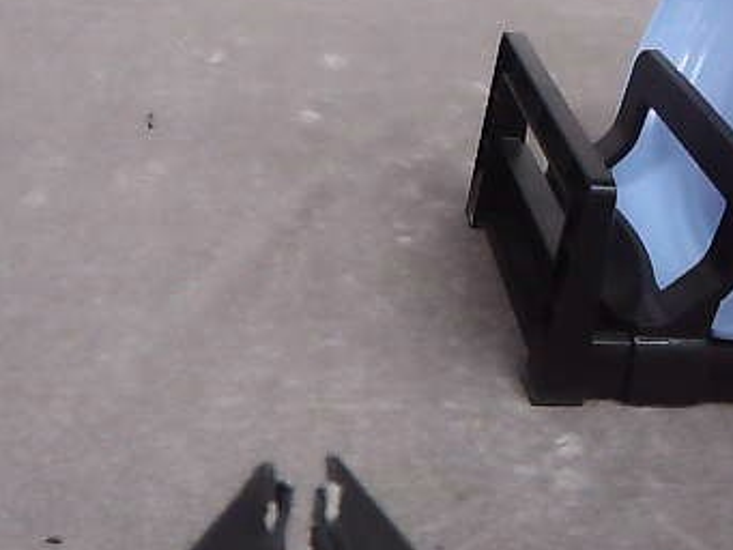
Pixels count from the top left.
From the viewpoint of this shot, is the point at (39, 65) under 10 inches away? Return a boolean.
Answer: false
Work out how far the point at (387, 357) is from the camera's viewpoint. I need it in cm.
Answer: 32.9 centimeters
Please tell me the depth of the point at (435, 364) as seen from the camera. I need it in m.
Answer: 0.329 meters
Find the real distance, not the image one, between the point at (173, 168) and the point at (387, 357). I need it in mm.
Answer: 151 millimeters
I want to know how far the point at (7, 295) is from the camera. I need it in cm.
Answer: 33.5 centimeters
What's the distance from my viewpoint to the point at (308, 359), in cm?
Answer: 32.4 centimeters
